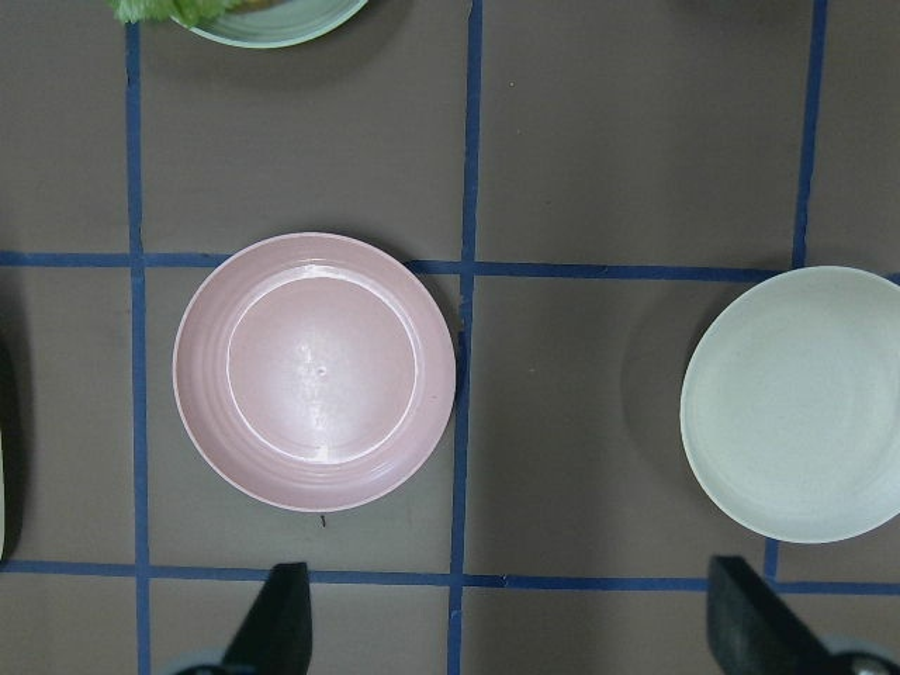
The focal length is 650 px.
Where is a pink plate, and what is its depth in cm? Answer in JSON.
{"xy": [314, 366], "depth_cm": 48.9}
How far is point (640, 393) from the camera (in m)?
0.492
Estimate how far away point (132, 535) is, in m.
0.505
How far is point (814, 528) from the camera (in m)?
0.484
